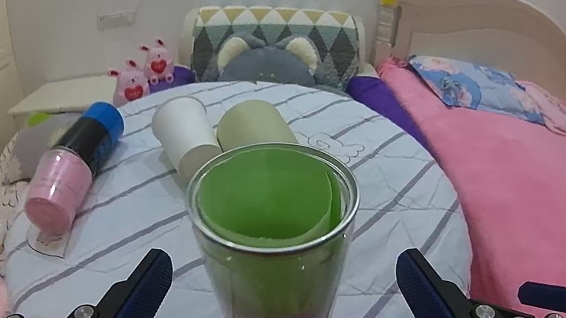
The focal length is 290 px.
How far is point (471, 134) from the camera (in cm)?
74.8
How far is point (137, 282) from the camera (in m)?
0.083
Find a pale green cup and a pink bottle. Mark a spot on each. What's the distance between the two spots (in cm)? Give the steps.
Pale green cup: at (256, 129), depth ≈ 27.5 cm
Pink bottle: at (58, 186), depth ≈ 21.7 cm
Gap across the image ≈ 19.6 cm
Depth gap = 27.5 - 21.7 = 5.8 cm
Straight-line distance = √(gap across the image² + depth gap²) = √(19.6² + 5.8²) = 20.4 cm
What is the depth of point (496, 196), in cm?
53.6
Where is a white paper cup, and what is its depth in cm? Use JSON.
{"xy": [185, 139], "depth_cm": 28.8}
